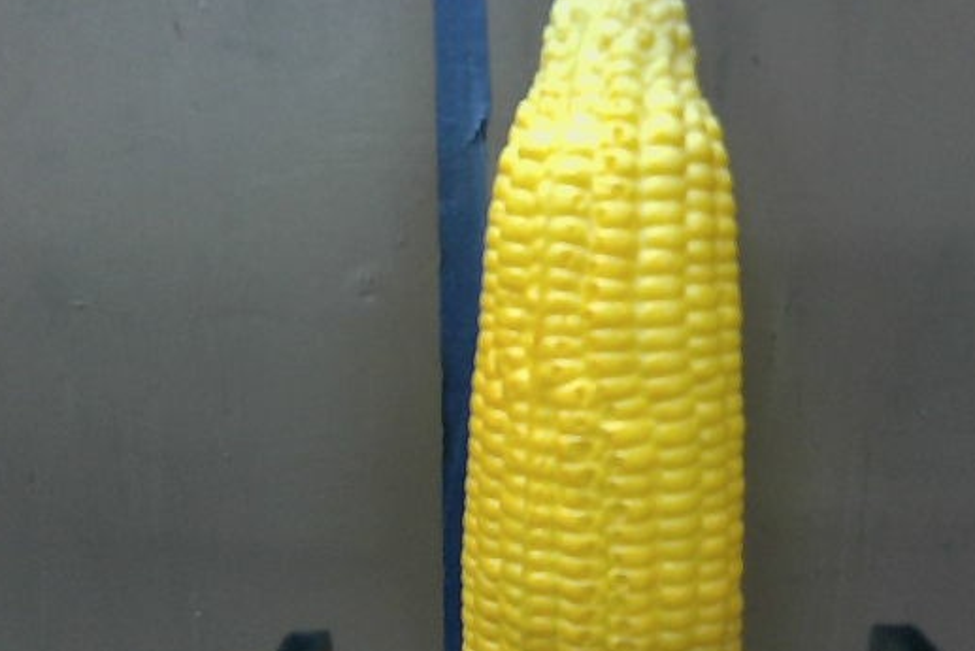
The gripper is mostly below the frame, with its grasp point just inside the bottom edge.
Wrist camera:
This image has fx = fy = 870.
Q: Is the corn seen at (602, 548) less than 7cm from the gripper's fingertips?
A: Yes.
